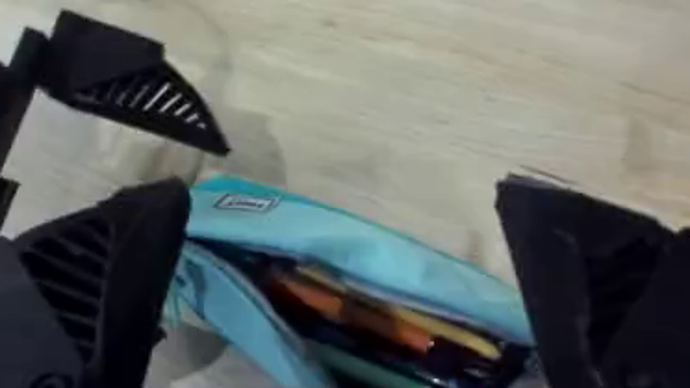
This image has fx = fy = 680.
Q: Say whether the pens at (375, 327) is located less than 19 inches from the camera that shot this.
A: yes
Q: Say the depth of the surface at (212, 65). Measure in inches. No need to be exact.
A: 18 inches
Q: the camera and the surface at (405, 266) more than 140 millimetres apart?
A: yes
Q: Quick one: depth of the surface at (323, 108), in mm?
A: 433 millimetres
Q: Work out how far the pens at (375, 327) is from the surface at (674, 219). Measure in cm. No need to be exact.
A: 17 centimetres
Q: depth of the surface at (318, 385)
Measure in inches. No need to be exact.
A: 13 inches
